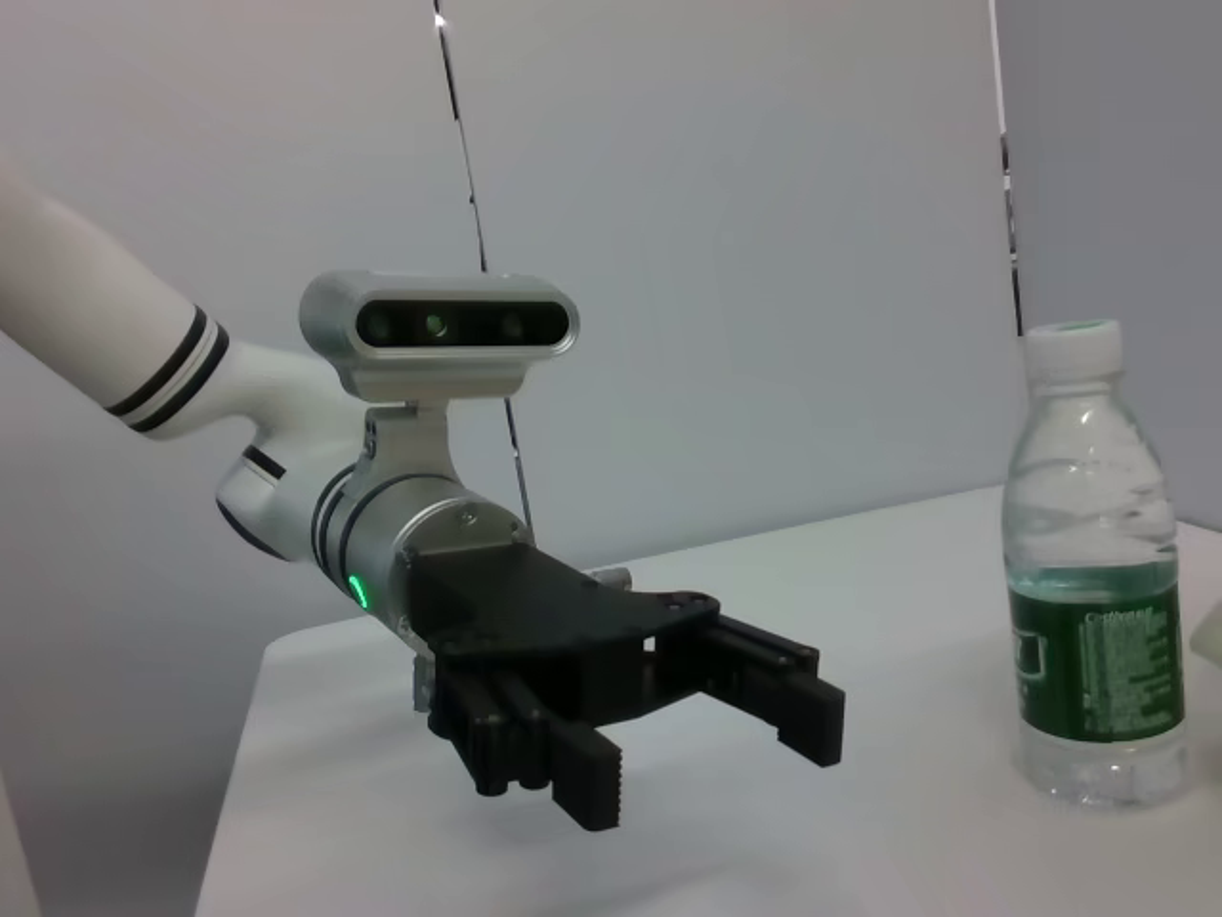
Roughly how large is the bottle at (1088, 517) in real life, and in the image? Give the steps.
Actual span ~ 17.5 cm
Opposite edges: (1077, 324), (1105, 803)
Span in pixels = sqrt((1105 - 1077)**2 + (803 - 324)**2) = 480 px
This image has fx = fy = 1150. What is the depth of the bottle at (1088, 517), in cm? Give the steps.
Distance = focal length * actual span / span in pixels = 1150 * 17.5 / 480 = 41.9 cm
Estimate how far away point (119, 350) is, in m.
0.46
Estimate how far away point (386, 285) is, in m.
0.40
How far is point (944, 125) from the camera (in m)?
0.86
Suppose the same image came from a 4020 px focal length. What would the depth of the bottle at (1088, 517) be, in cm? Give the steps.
Distance = focal length * actual span / span in pixels = 4020 * 17.5 / 480 = 146.6 cm
